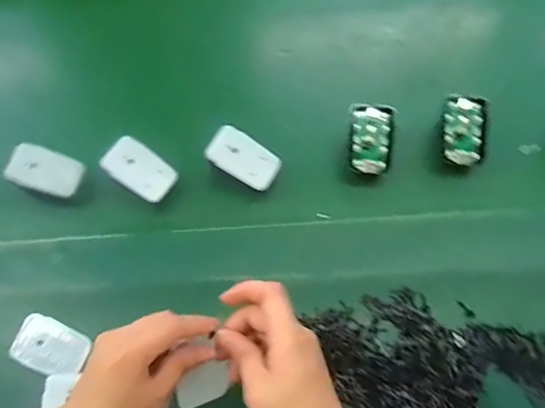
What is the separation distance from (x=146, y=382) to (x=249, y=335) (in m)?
0.09

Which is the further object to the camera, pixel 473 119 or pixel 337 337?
pixel 473 119

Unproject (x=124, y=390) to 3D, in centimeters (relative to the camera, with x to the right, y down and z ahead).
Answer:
(-9.6, 12.2, 31.6)

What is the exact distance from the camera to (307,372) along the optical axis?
31.7cm

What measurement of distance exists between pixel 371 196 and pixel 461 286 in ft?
0.41

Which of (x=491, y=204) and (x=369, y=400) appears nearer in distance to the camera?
(x=369, y=400)

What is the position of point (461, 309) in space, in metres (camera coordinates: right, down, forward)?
(0.169, 0.097, 0.481)

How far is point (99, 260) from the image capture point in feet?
1.62

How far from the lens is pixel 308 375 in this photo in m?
0.32

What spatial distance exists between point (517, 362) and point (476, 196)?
0.17 metres

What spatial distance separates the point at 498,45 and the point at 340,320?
398mm

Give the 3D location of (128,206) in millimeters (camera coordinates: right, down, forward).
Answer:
(-154, 4, 530)

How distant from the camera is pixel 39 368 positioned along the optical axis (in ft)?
1.42

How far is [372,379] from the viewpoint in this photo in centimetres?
44.3

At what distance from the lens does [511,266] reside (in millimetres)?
510

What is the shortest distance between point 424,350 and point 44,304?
1.165 feet

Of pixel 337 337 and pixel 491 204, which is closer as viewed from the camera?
pixel 337 337

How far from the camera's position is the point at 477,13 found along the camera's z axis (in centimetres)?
66.2

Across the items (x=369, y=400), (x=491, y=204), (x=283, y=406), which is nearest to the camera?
(x=283, y=406)

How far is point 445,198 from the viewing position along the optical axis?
550mm

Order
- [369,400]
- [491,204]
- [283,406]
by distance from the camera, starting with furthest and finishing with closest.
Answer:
[491,204] → [369,400] → [283,406]

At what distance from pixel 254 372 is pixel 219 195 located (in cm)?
23.9

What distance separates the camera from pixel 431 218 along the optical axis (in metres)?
0.54
